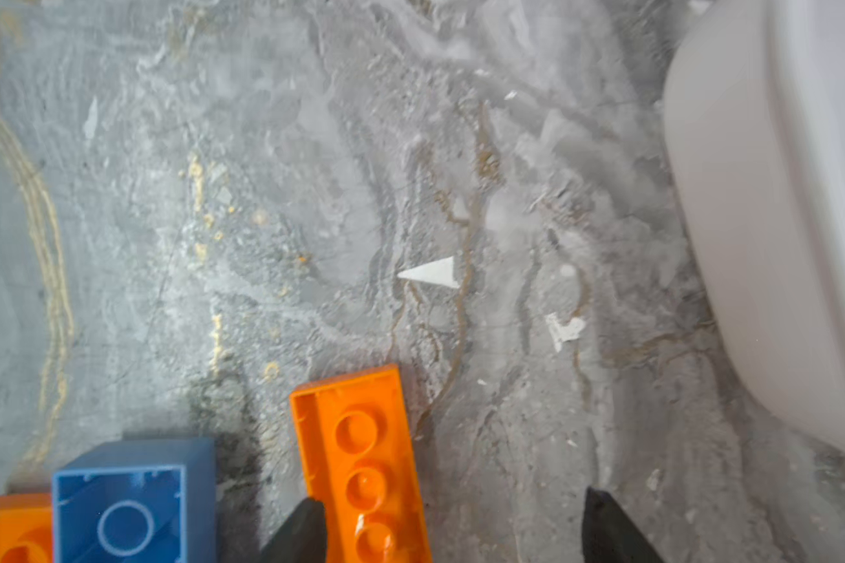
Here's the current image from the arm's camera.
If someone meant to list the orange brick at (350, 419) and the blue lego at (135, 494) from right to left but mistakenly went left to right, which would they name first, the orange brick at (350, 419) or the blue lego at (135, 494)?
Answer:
the blue lego
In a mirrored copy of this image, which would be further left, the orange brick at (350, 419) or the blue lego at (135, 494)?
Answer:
the orange brick
